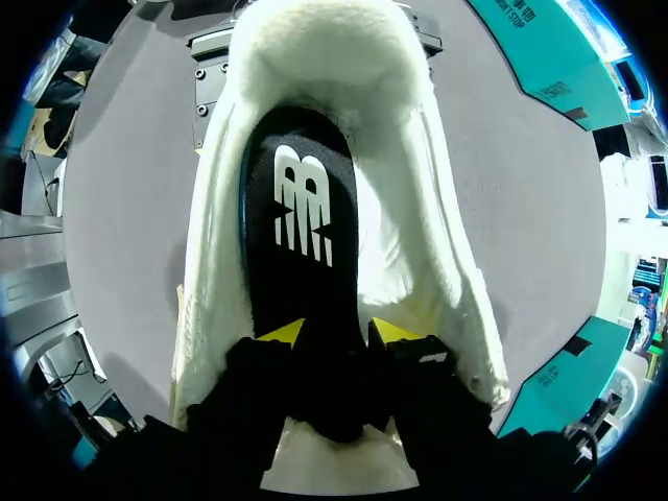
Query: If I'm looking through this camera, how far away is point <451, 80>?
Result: 14.5 centimetres
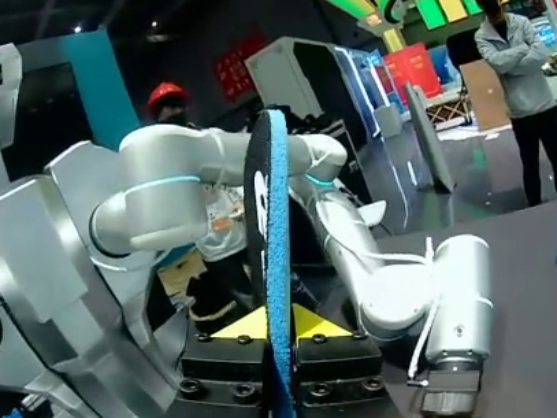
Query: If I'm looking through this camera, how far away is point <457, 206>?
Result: 248.9 centimetres
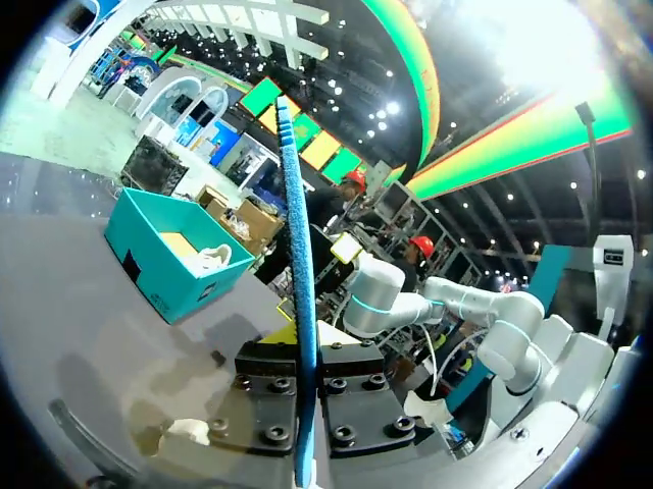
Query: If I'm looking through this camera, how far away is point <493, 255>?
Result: 585.1 centimetres
